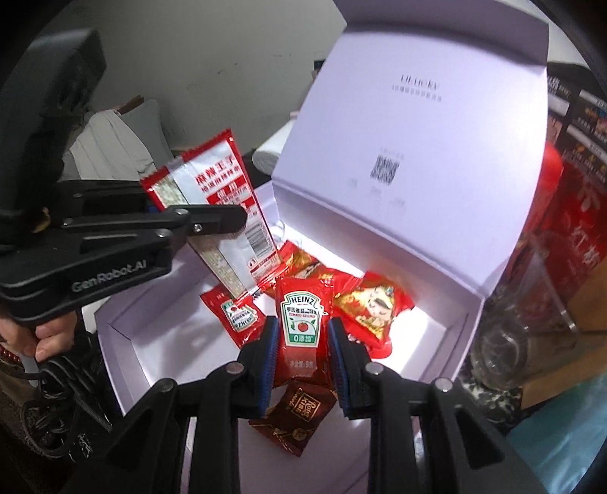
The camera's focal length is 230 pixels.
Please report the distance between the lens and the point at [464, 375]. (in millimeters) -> Its depth is about 141 millimeters.
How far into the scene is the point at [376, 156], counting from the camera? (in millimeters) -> About 166 millimeters from the camera.
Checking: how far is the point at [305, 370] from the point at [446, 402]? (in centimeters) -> I'd say 7.3 centimeters.
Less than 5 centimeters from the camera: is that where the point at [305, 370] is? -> no
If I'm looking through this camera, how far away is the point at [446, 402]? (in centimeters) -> The camera is 5.5 centimeters from the point at [446, 402].
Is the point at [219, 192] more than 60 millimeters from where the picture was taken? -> yes
